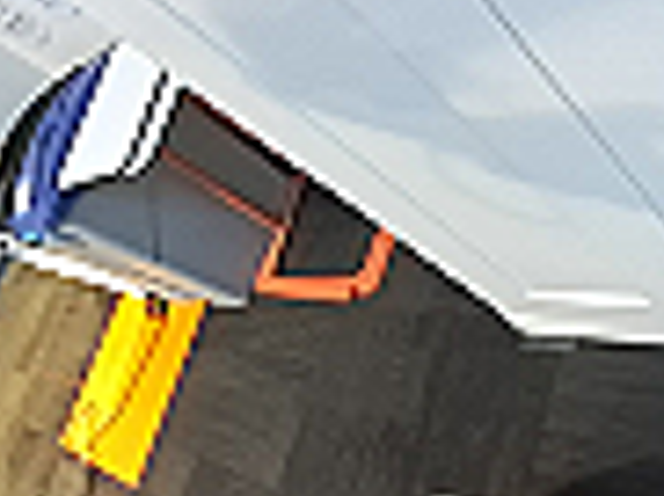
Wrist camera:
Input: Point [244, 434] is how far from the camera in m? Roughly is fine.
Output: 1.6 m
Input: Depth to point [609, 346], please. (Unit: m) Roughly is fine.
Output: 1.1 m
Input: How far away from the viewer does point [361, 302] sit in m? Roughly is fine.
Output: 1.6 m
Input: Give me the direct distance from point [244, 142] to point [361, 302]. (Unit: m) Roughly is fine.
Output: 0.6 m
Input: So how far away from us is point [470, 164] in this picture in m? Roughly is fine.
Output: 0.7 m
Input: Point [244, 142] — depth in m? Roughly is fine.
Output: 1.9 m
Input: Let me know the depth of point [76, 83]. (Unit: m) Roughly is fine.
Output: 1.7 m
